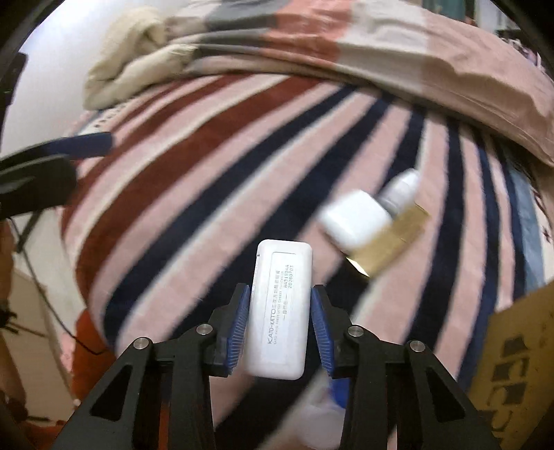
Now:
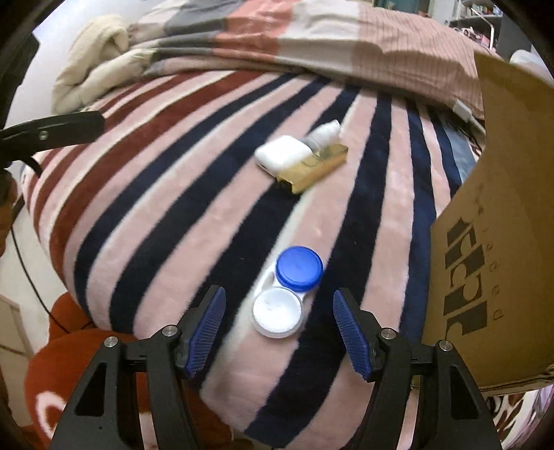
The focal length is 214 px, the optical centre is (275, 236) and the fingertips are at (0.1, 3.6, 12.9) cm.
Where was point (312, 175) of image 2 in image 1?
[388, 255]
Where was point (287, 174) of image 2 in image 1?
[361, 254]
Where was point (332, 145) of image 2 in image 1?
[411, 208]
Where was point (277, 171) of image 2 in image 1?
[349, 248]
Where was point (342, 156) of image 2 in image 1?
[421, 224]
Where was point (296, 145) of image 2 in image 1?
[373, 209]
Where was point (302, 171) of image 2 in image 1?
[378, 248]
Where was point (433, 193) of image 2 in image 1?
[498, 268]
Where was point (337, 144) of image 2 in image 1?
[415, 204]
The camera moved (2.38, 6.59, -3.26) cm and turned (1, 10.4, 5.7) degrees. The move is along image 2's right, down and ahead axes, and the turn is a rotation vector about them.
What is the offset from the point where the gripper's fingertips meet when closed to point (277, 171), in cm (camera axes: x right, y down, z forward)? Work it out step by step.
Same point in image 1: (349, 248)
Lens distortion: small
Corrected for the turn = (349, 248) rotated by (-1, -10.4, -5.7) degrees = (309, 246)
Parallax in y = 246 - 171 = 75 px
Pixels from centre = 246 - 236 = 10 px
Depth = (focal length · move down - pixels from centre · move ahead) / parallax = (214 · 6.59 - 10 · (-3.26)) / 75 = (1410.26 - (-32.6)) / 75 = 1442.86 / 75 = 19.2 cm
Right of the camera ≈ 0.1 cm
Down from the camera ≈ -6.0 cm
From the fingertips = (right, down, depth) - fingertips = (0.1, -6.0, 19.2) - (0.1, 3.6, 12.9) = (0.0, -9.6, 6.3) cm
Between the fingers? no
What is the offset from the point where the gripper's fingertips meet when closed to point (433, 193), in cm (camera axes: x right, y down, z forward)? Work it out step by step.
Same point in image 1: (498, 268)
Lens distortion: too large to triangulate
Depth by eye ≈ 19.5 cm
Right of the camera ≈ 18.2 cm
Down from the camera ≈ -4.9 cm
From the fingertips = (right, down, depth) - fingertips = (18.2, -4.9, 19.5) - (0.1, 3.6, 12.9) = (18.1, -8.5, 6.6) cm
Between the fingers? no
